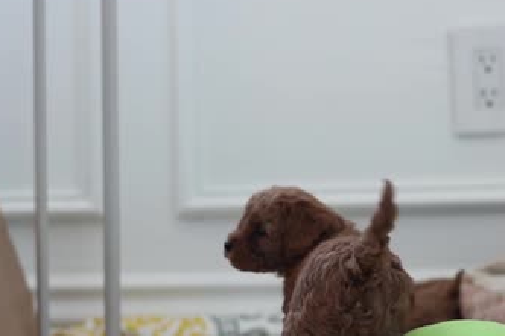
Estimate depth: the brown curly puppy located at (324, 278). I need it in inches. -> Its depth is about 41.3 in.
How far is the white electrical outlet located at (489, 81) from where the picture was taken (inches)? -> Estimated at 58.1 in.
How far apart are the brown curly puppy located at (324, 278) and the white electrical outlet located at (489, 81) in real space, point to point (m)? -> I get 0.500 m.
